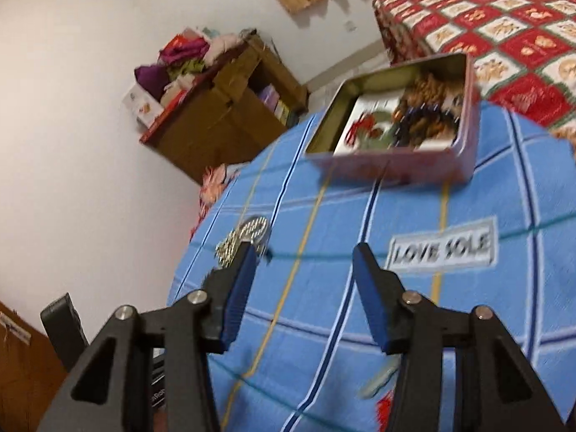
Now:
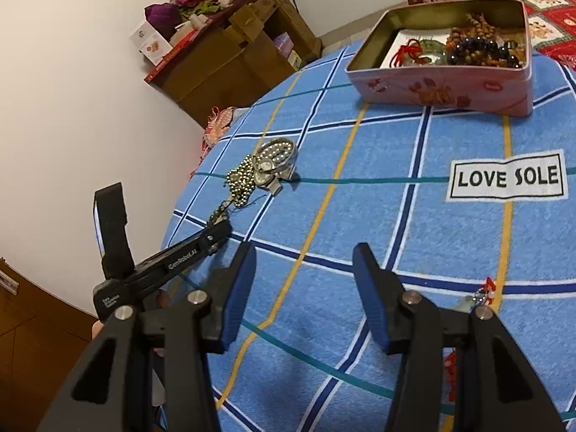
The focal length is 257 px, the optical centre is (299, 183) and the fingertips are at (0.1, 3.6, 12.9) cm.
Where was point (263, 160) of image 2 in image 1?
[243, 236]
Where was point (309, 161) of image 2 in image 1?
[279, 237]
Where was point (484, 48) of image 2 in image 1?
[429, 114]
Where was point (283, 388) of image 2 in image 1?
[261, 422]
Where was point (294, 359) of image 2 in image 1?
[269, 400]
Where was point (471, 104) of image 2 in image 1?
[413, 178]
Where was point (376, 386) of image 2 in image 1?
[327, 421]
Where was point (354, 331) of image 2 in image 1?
[311, 380]
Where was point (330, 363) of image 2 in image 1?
[293, 404]
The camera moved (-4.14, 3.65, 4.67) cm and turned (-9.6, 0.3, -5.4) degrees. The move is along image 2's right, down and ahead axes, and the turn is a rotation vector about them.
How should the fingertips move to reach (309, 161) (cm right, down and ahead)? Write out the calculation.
Same point in image 1: (279, 237)
Lens distortion: small
Without the rotation = (279, 237) rotated by (9.6, -0.3, 5.4) degrees = (275, 191)
Parallax in x = 275 - 309 = -34 px
Pixels from centre = 275 - 299 = -24 px
Depth = (focal length * move right - pixels from centre * move ahead) / parallax = (257 * (-4.14) - (-24) * 4.67) / (-34) = (-1063.98 - (-112.08)) / (-34) = -951.9 / (-34) = 28.0 cm
Right of the camera = (x - centre x) * depth / focal length = (309 - 299) * 28.0 / 257 = 1.1 cm
Down from the camera = (y - centre y) * depth / focal length = (161 - 183) * 28.0 / 257 = -2.4 cm
From the fingertips = (right, down, depth) - fingertips = (1.1, -2.4, 28.0) - (0.1, 3.6, 12.9) = (1.0, -6.0, 15.1) cm
Between the fingers? no
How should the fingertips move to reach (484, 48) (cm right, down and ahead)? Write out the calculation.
Same point in image 1: (429, 114)
Lens distortion: too large to triangulate
Depth ~ 17.8 cm
Right of the camera ~ 18.5 cm
Down from the camera ~ -13.5 cm
From the fingertips = (right, down, depth) - fingertips = (18.5, -13.5, 17.8) - (0.1, 3.6, 12.9) = (18.4, -17.1, 4.9) cm
Between the fingers? no
